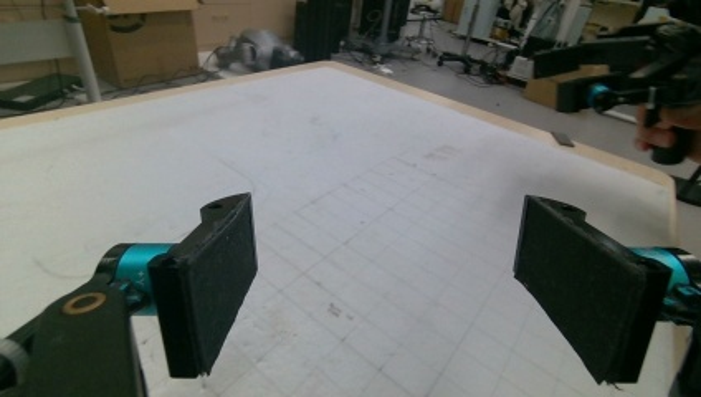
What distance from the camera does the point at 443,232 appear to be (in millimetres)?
276

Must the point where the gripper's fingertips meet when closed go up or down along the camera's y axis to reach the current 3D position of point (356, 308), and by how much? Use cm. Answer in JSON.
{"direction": "down", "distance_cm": 5.6}

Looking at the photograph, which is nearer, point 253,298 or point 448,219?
point 253,298

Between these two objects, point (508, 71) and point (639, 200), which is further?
point (508, 71)

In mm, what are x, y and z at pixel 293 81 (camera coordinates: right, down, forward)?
(-84, -171, 526)

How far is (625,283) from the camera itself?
6.3cm

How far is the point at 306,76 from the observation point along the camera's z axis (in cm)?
55.4

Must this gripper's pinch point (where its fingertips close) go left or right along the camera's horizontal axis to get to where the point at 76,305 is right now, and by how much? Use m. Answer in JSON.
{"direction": "left", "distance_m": 0.056}

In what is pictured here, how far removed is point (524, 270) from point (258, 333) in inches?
5.46

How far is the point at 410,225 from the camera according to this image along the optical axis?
0.277m

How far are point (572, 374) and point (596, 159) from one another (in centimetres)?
34.6

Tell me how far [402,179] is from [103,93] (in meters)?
2.255

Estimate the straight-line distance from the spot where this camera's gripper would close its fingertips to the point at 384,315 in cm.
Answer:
10.9

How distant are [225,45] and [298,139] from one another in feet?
8.588

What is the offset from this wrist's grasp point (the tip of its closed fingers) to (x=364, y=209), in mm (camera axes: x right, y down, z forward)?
(1, 1, 174)

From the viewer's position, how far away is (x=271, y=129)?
15.19 inches

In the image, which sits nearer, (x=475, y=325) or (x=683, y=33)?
(x=475, y=325)

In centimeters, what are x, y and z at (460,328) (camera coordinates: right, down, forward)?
(6.2, 7.4, 20.4)

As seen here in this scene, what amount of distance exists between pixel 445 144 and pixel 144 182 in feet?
0.994

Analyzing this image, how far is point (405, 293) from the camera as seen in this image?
0.220 metres

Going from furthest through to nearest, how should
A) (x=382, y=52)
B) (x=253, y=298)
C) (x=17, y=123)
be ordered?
(x=382, y=52), (x=17, y=123), (x=253, y=298)

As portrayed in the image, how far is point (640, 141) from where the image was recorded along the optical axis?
0.323m

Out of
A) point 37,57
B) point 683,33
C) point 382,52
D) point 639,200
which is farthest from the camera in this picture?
point 382,52

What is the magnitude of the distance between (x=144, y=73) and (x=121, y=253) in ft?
8.196

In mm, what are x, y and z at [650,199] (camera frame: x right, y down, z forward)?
(307, 1, 365)

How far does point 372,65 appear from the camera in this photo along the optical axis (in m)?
3.176

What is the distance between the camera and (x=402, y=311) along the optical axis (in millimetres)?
209
